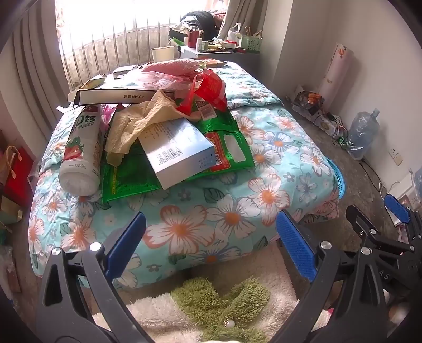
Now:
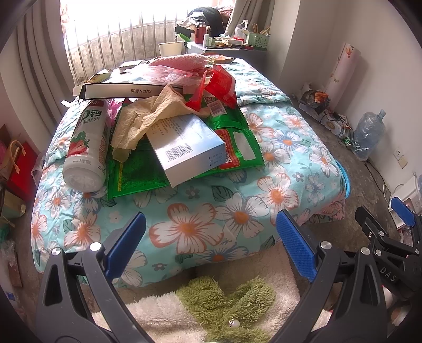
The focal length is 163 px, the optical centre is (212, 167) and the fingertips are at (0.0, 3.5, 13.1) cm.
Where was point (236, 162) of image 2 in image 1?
[226, 164]
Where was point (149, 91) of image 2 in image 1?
[141, 96]
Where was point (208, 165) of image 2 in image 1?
[198, 167]
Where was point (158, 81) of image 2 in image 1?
[150, 86]
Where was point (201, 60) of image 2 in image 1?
[192, 65]
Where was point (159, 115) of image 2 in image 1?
[150, 119]
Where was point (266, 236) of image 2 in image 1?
[258, 236]
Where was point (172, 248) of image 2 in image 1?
[165, 249]
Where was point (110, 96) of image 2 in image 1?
[104, 101]
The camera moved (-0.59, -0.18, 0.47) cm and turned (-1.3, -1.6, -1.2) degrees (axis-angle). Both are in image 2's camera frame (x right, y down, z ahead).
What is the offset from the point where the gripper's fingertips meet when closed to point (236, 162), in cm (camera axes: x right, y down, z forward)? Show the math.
In image 1: (226, 164)
Lens distortion: small
With the camera's turn undone = (226, 164) rotated by (1.3, 1.6, 1.2) degrees = (231, 161)
Disparity in x = 231 − 236 = -5 px, too small to triangulate
Estimated depth ≈ 21.1 cm
Right of the camera = (x − centre x) × depth / focal length = (236 − 212) × 21.1 / 163 = 3.1 cm
Down from the camera = (y − centre y) × depth / focal length = (162 − 167) × 21.1 / 163 = -0.6 cm
From the fingertips = (right, down, depth) − fingertips = (3.1, -0.6, 21.1) − (0.0, 3.5, 13.1) = (3.1, -4.1, 8.0) cm
Between the fingers? no
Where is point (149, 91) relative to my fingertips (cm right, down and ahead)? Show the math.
In image 1: (141, 96)
Lens distortion: too large to triangulate
Estimated depth ≈ 22.7 cm
Right of the camera ≈ -10.1 cm
Down from the camera ≈ -12.2 cm
From the fingertips = (right, down, depth) − fingertips = (-10.1, -12.2, 22.7) − (0.0, 3.5, 13.1) = (-10.1, -15.7, 9.6) cm
Between the fingers? no
